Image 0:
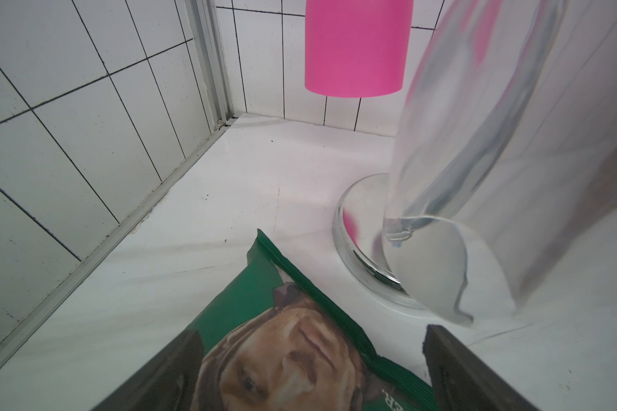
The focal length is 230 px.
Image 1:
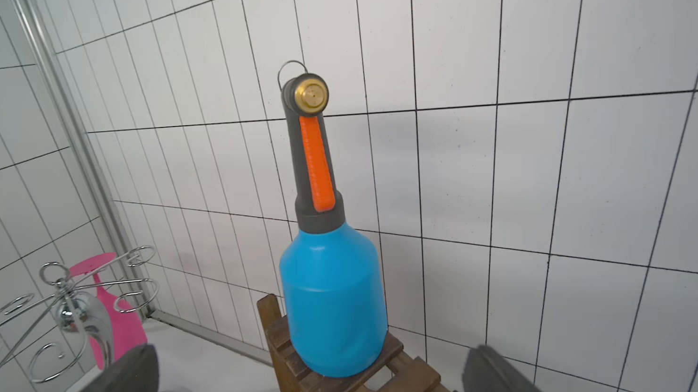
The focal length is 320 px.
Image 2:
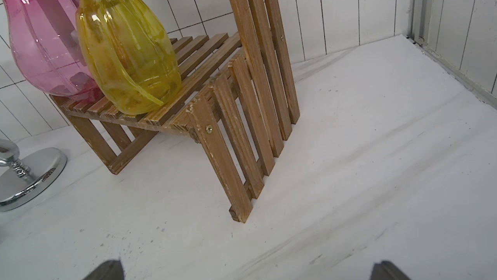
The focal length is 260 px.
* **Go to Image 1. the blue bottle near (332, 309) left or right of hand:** right
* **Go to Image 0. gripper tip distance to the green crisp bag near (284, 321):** 4 centimetres
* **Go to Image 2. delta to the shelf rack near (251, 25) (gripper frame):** right by 0 centimetres / up by 5 centimetres / forward by 25 centimetres
